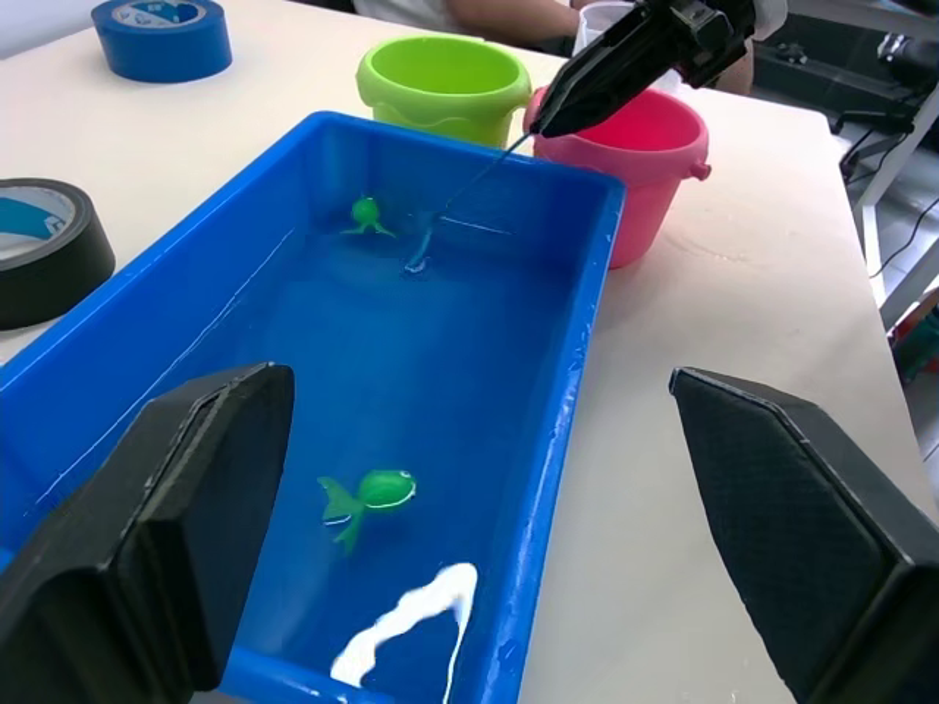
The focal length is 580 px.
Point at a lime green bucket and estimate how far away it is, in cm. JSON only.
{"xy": [445, 82], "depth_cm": 42.4}
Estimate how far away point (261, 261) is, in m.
0.306
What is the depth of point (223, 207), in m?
0.258
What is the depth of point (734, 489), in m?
0.081
